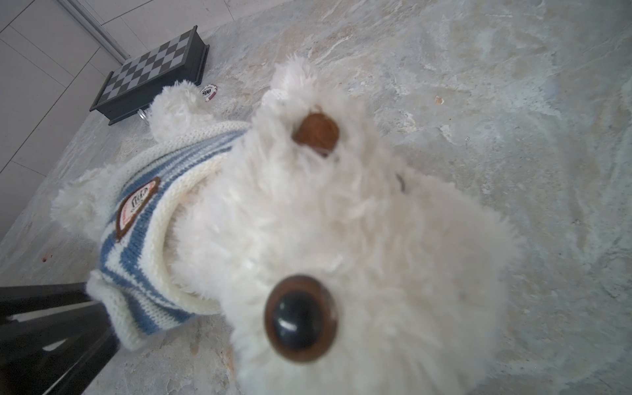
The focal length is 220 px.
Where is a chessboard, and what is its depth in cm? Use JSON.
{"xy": [174, 62], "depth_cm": 41.3}
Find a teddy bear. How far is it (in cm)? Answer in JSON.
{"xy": [271, 221], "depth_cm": 7.1}
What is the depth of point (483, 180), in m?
0.187
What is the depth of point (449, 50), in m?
0.254
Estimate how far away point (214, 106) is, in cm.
37.5
